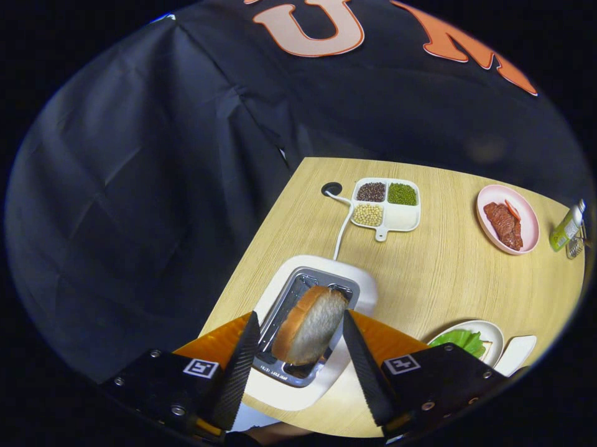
The depth of the wooden table at pixel [438, 273] minus the depth of the white toaster at pixel [359, 280] comes out to 11.2 cm.
From the look of it, the spot at [451, 222] is 35.6 cm from the camera.
The depth of the spot at [372, 131] is 60.2 cm.
